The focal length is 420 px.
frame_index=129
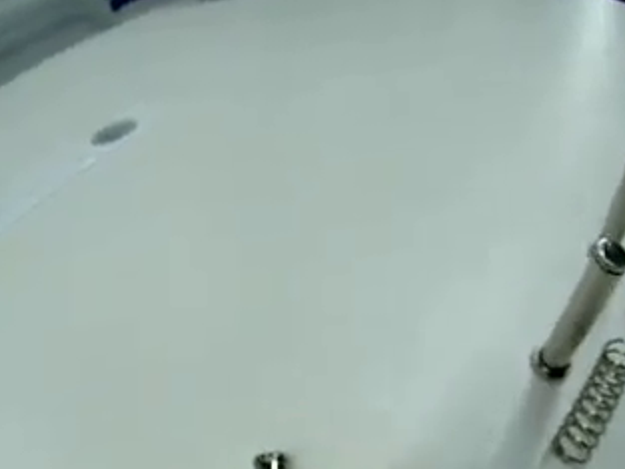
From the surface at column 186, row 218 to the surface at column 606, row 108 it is 35.9 cm.
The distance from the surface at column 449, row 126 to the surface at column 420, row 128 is 2.1 cm.
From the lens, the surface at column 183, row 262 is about 19.2 cm away.
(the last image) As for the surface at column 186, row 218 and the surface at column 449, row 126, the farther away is the surface at column 449, row 126.
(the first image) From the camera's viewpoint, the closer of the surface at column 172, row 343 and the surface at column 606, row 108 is the surface at column 172, row 343.
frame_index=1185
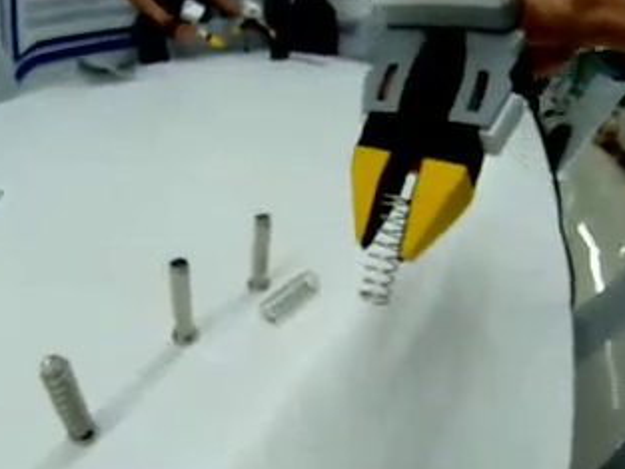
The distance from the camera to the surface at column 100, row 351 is 23.1 cm.
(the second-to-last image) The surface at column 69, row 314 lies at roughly 17.3 cm from the camera.
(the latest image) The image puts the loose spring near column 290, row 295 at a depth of 29.7 cm.
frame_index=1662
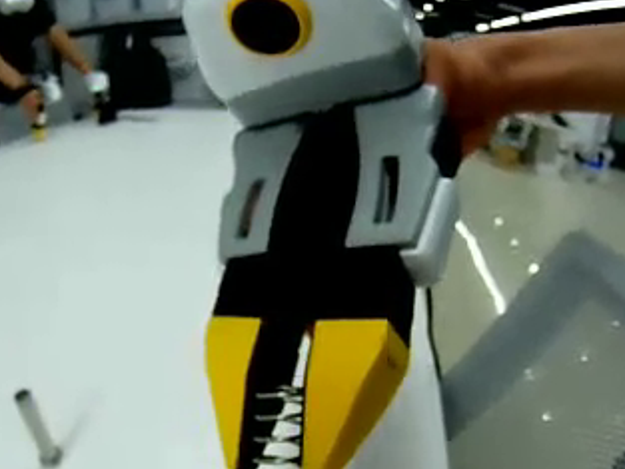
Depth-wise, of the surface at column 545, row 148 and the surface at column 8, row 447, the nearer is the surface at column 8, row 447.
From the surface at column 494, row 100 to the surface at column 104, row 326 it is 33.8 cm.
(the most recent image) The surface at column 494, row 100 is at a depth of 20.0 cm.
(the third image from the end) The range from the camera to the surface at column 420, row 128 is 27.0 cm.
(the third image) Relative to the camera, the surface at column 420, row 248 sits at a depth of 11.3 cm.
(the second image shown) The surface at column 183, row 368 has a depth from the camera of 23.2 cm.
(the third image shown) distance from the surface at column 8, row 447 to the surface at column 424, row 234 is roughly 27.5 cm
